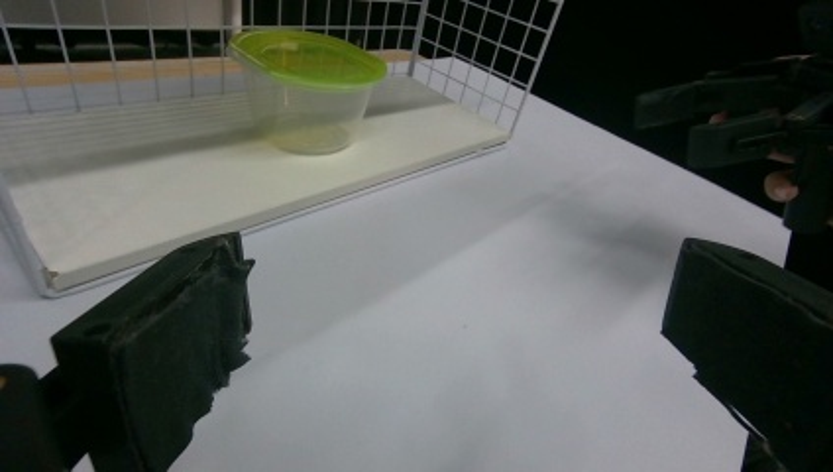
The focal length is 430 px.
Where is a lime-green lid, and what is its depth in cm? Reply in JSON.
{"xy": [313, 59], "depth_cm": 33.6}
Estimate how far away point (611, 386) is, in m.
0.231
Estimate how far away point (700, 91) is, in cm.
28.9
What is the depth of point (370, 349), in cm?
21.3
